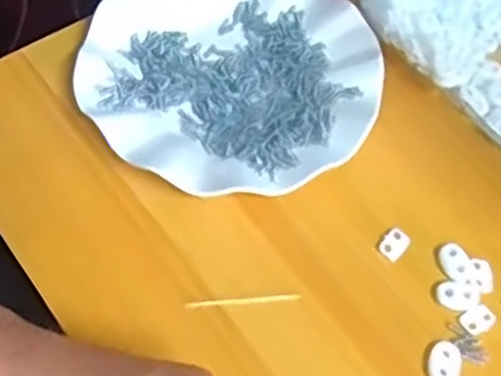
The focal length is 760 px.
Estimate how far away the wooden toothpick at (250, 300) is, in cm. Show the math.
Edge pixels: (185, 306), (300, 296)
Actual size ≈ 6.3 cm
Size in the image = √((300 − 185)² + (306 − 296)²) = 115 px
Distance from the camera = focal length × actual size / size in the image = 760 × 6.3 / 115 = 41.6 cm
